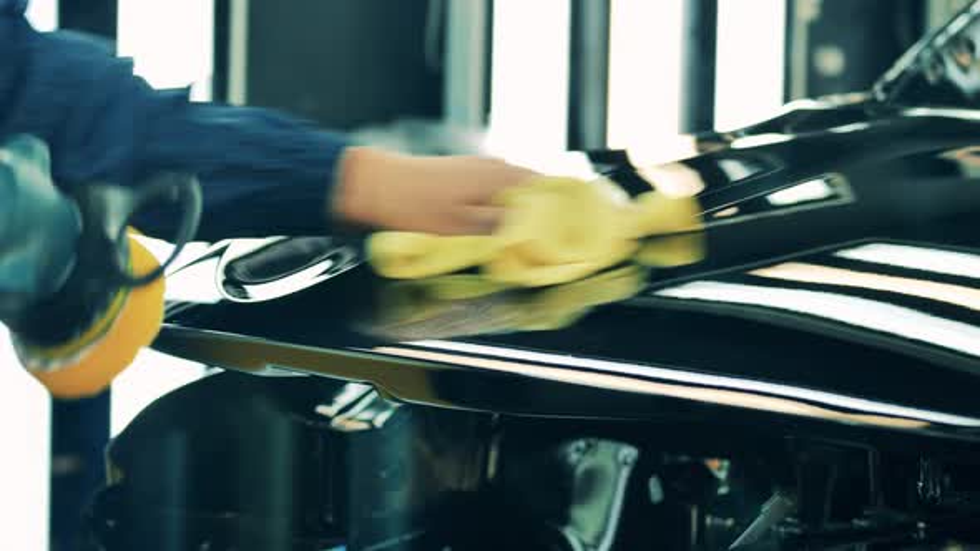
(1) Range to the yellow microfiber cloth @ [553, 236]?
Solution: ~1.39 metres.
